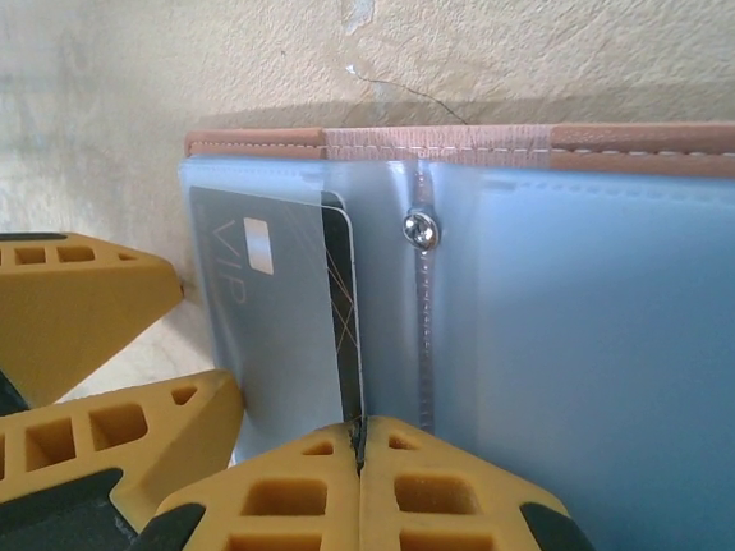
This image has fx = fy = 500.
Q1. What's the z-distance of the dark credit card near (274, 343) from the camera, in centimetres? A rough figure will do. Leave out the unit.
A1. 11

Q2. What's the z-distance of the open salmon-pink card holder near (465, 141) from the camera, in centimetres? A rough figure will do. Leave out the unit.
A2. 8

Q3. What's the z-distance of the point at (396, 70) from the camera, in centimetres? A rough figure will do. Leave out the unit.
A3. 9

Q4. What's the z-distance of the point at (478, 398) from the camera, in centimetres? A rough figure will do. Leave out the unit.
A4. 8

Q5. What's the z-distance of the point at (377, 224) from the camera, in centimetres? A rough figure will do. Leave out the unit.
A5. 9

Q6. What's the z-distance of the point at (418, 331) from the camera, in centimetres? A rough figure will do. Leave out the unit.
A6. 9

